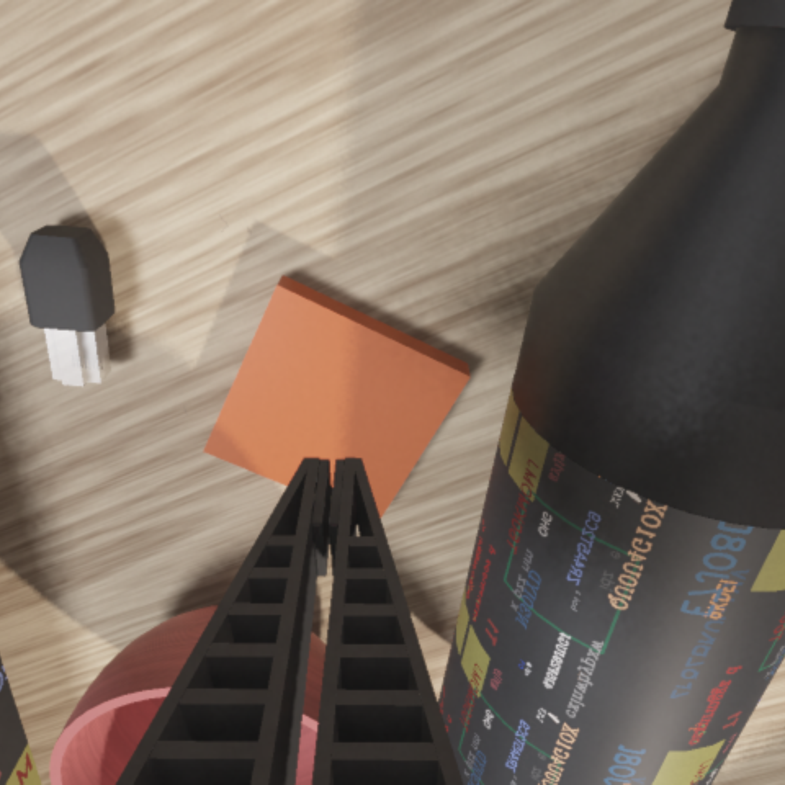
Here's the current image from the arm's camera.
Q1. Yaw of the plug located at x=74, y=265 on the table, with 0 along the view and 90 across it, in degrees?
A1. 3

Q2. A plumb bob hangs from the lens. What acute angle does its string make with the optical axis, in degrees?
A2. 28

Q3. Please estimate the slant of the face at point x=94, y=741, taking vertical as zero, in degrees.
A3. 11

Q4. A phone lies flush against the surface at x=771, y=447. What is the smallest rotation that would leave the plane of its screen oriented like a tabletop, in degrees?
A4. 5

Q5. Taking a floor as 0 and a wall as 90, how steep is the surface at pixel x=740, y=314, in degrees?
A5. 36

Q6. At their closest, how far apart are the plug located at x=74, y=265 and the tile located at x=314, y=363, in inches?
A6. 1

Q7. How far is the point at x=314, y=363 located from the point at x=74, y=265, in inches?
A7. 2

